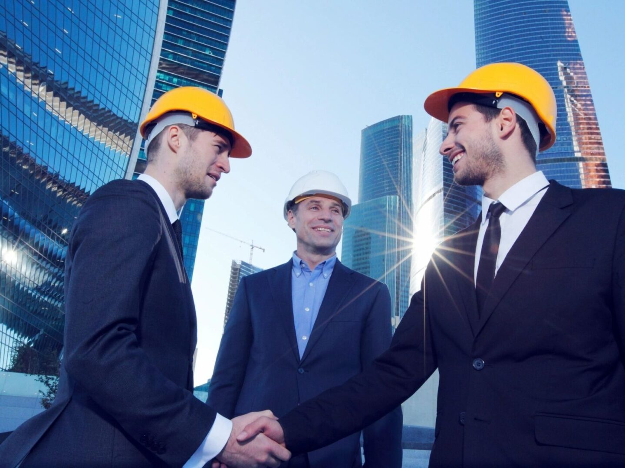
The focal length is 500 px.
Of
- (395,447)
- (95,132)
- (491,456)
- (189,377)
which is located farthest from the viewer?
(95,132)

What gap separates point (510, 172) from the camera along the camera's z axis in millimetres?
2884

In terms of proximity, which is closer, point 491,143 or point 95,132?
point 491,143

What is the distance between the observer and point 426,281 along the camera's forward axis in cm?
300

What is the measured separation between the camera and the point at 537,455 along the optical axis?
6.61 ft

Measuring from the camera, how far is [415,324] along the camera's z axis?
3002 mm

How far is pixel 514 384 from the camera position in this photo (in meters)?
2.20

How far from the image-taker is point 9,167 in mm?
61760

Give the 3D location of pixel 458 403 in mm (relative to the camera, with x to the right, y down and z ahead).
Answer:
(691, 801, 2351)

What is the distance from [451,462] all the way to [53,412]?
177 cm

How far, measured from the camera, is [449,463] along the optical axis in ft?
7.42

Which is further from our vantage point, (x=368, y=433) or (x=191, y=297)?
(x=368, y=433)

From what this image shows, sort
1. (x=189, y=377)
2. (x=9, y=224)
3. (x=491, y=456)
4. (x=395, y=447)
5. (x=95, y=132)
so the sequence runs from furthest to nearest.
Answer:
(x=95, y=132), (x=9, y=224), (x=395, y=447), (x=189, y=377), (x=491, y=456)

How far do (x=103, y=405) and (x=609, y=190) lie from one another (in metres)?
2.63

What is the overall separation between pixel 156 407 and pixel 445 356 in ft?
4.72

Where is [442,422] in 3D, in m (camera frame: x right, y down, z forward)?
(0.63, 0.91, 2.42)

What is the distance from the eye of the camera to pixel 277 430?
2912mm

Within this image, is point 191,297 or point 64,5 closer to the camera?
point 191,297

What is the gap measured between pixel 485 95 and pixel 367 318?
6.65 ft

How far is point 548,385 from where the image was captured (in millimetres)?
2127

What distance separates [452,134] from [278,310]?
2.02m

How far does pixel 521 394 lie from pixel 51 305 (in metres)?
78.4

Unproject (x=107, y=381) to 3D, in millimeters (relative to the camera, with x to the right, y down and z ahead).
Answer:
(-862, 625, 2138)
